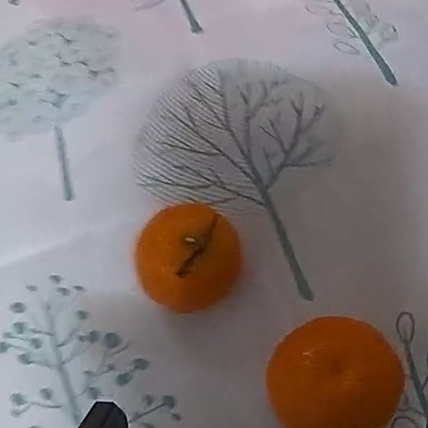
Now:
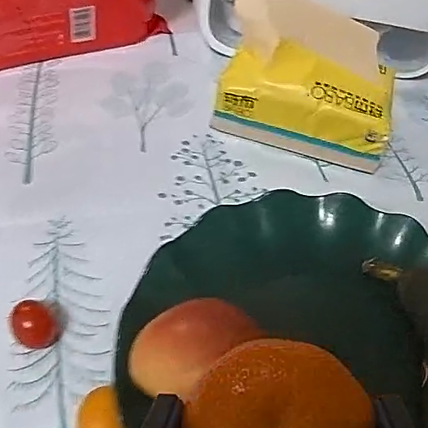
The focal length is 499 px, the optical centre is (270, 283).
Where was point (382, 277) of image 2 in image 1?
out of view
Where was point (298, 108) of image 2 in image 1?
out of view
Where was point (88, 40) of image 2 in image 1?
out of view
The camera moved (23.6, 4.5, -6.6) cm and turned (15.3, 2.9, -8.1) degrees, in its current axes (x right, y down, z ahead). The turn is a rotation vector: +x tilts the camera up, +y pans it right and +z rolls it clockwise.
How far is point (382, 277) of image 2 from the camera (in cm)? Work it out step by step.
Same point in image 1: out of view, so can't triangulate
Estimated depth ≈ 31.9 cm
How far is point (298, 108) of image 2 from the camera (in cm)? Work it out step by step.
Same point in image 1: out of view, so can't triangulate
Estimated depth ≈ 34.9 cm
